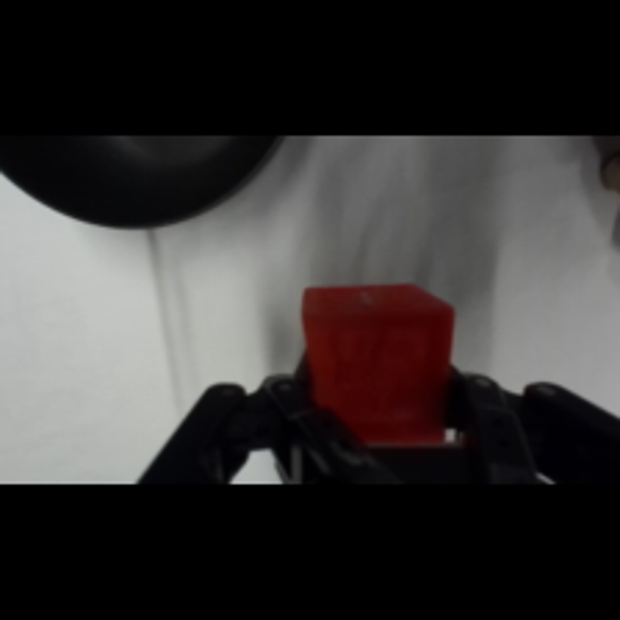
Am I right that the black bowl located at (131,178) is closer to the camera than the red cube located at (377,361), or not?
no
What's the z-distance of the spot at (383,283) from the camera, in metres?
roughly 0.214 m
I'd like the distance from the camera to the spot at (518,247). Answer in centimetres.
roughly 20.3 cm
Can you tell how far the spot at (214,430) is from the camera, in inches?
roughly 3.7 in
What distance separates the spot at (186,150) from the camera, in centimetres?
roughly 20.2 cm
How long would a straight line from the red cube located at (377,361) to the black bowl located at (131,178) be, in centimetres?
roughly 17.9 cm
